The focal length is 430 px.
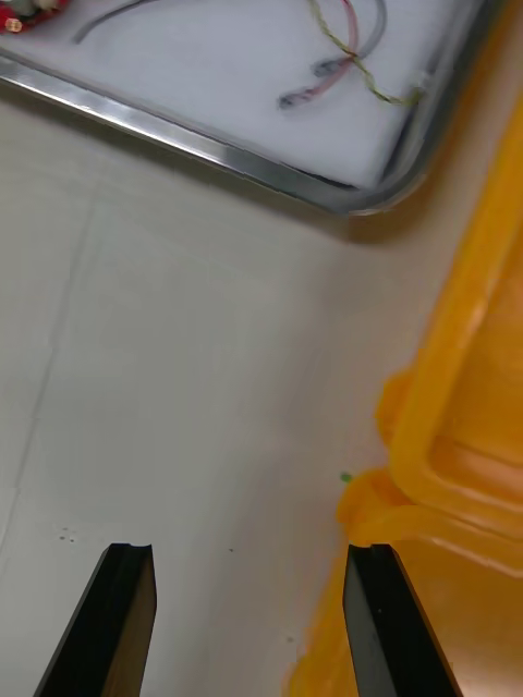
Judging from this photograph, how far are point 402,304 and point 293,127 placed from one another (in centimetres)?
11.4

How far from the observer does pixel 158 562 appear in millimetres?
260

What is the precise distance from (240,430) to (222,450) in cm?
1.6

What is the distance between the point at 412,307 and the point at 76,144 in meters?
0.209

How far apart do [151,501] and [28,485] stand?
79 mm

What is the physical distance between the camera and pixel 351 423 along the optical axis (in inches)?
9.54

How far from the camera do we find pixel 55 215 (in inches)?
9.67

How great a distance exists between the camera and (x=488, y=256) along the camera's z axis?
0.170 m

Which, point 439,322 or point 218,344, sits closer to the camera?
point 439,322

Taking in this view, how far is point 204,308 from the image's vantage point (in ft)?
0.795

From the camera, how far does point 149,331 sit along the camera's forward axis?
24.6cm

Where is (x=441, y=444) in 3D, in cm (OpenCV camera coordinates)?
(10.4, 5.3, 23.5)

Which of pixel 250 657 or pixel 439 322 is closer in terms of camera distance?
pixel 439 322

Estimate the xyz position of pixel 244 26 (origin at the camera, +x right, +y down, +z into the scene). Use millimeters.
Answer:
(-4, -176, 232)

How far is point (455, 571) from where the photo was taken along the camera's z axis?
24.7 cm

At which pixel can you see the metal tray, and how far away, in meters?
(165,130), 0.224 meters

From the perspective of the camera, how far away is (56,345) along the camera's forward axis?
9.94 inches

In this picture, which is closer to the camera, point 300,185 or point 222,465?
point 300,185
